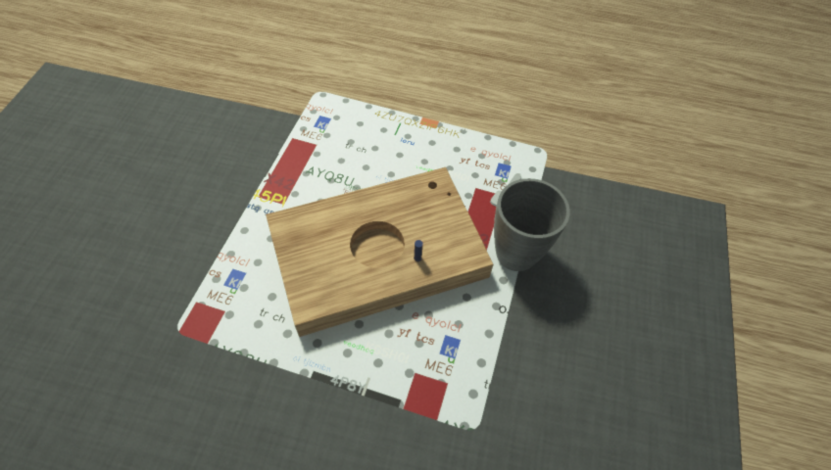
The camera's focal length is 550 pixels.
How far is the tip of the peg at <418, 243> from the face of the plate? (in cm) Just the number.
2.6
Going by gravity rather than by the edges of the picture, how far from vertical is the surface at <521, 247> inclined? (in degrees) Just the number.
5
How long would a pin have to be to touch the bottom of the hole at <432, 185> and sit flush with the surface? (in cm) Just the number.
1.0
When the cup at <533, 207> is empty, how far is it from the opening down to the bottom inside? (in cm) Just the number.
7.7
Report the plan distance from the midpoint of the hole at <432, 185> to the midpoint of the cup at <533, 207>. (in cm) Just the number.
10.3
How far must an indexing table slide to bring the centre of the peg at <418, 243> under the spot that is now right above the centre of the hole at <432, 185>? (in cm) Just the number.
8.5
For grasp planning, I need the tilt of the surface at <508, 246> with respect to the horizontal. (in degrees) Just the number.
84
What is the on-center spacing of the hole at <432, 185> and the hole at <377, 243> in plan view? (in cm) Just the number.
8.7
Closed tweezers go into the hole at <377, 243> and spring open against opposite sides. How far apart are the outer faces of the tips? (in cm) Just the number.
5.1
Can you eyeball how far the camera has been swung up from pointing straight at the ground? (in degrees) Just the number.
32
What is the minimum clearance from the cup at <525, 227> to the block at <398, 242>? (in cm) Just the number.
1.0
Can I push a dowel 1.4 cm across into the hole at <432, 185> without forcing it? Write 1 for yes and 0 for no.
0
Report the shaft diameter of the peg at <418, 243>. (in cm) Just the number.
0.7
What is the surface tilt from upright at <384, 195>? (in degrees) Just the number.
90
